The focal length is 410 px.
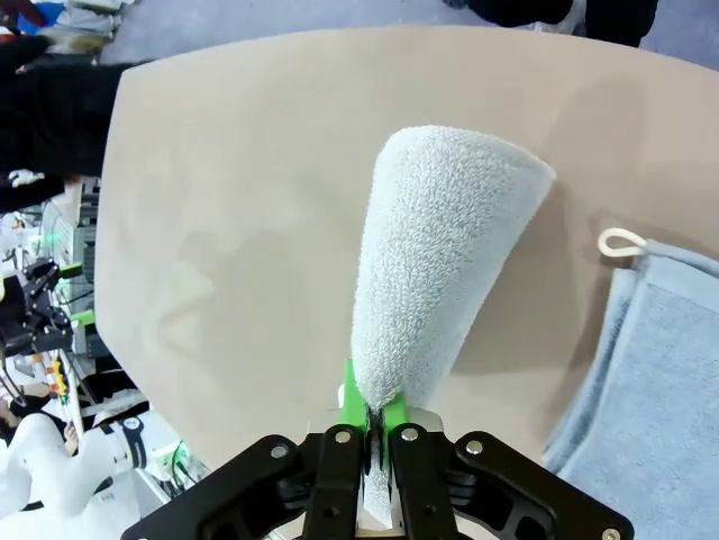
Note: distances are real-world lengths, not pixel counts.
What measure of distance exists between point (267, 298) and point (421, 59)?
279 mm

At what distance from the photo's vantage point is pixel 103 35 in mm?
3316

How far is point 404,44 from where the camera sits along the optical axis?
306 millimetres

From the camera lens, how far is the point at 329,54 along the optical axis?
1.159 ft

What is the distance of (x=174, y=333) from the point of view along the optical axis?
56.1 centimetres

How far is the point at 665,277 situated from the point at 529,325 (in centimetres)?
10.2

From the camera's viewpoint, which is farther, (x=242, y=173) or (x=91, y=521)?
(x=91, y=521)

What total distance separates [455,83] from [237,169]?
26.8 cm

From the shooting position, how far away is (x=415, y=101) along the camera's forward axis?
305 millimetres

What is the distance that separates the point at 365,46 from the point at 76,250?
1702 mm

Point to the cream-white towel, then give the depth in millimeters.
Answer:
[434,259], 126 millimeters

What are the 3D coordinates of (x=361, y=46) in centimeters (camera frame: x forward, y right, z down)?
(33.2, 0.0, -20.9)

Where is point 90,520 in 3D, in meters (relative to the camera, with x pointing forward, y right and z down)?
(2.022, -1.898, 1.709)

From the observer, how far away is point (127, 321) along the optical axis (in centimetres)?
68.2

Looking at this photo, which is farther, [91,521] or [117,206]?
[91,521]

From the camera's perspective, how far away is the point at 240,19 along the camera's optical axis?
5.899 feet

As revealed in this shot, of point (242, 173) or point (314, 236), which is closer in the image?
point (314, 236)

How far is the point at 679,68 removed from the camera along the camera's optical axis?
18.5cm

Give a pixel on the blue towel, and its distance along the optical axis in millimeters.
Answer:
[657,372], 197 millimeters
